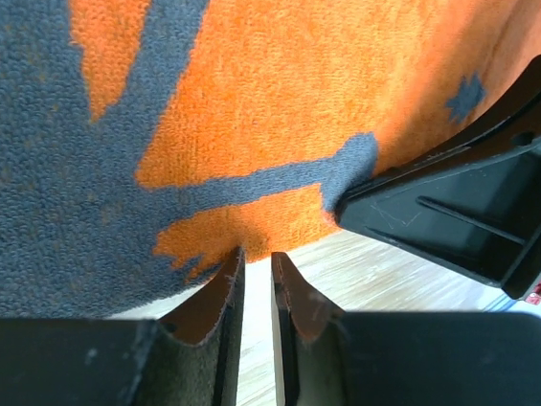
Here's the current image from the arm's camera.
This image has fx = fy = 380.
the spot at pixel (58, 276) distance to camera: 10 centimeters
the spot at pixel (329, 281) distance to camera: 21 centimeters
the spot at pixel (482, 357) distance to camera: 3 centimeters
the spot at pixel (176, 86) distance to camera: 10 centimeters
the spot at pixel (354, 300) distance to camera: 25 centimeters
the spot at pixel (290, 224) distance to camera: 16 centimeters
